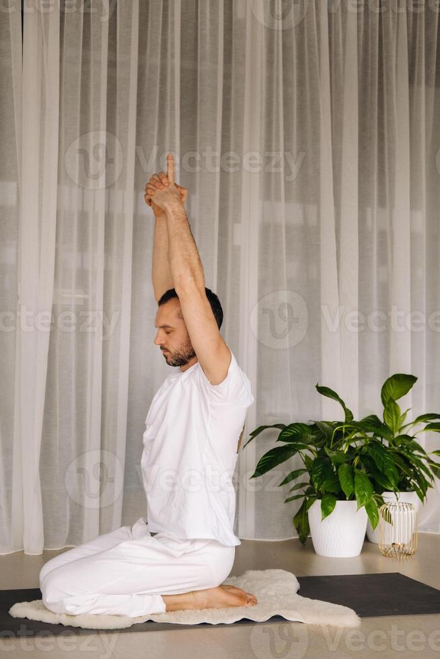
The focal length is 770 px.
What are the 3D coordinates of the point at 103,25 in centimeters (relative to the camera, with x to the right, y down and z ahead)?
(-54, -142, 357)

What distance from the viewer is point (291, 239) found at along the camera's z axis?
3.87 metres

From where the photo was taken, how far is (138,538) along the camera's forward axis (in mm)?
2318

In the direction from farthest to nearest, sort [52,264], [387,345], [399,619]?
[387,345]
[52,264]
[399,619]

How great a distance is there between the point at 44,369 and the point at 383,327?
5.83ft

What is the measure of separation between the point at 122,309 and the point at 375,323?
4.45 feet

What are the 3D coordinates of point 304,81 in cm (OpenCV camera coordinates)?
(43, -127, 390)

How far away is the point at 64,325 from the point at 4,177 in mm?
730

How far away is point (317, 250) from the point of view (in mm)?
3895

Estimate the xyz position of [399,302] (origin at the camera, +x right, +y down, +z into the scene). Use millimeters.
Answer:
(949, -144, 4039)

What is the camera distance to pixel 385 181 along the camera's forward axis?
13.4 ft

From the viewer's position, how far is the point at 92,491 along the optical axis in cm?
346

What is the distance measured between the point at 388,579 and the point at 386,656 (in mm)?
886

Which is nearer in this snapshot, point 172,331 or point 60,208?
point 172,331

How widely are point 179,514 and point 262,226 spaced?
6.29 feet

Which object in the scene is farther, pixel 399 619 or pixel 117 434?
pixel 117 434

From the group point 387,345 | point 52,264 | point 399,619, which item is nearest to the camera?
point 399,619

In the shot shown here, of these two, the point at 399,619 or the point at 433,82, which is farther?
the point at 433,82

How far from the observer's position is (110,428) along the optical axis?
3.53 metres

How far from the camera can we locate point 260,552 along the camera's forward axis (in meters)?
3.39

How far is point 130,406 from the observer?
3.64m

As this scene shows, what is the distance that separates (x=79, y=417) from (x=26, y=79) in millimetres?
1554

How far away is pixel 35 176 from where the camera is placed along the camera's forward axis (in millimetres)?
3463
